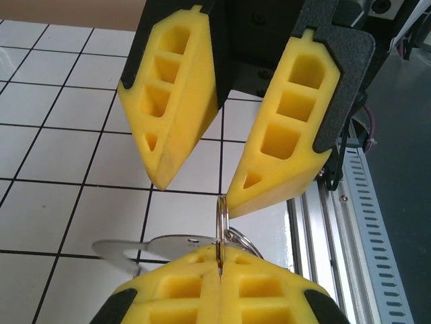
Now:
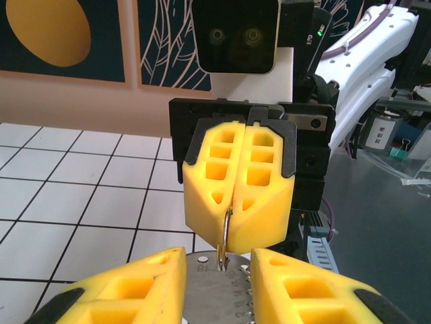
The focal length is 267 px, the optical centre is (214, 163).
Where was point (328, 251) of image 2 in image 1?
[365, 164]
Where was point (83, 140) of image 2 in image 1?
[96, 39]
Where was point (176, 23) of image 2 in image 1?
out of view
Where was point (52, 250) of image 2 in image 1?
[80, 156]
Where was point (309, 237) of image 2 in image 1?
[346, 148]
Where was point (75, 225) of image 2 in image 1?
[100, 132]
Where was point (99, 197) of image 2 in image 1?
[120, 103]
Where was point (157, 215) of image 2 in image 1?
hidden
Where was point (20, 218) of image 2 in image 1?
[44, 124]
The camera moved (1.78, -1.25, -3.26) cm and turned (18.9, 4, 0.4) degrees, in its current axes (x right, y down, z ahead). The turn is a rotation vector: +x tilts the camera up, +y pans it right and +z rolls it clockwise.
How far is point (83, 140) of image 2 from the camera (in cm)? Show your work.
In image 1: (96, 39)
Lens distortion: small
With the camera's turn undone = (96, 39) rotated by (-18.9, -4, -0.4) degrees = (84, 133)
Disparity in y = 133 - 140 = -7 px, too small to triangulate
Depth: about 64.6 cm
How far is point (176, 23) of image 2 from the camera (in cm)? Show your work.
In image 1: out of view, so can't triangulate
Depth: about 59.0 cm
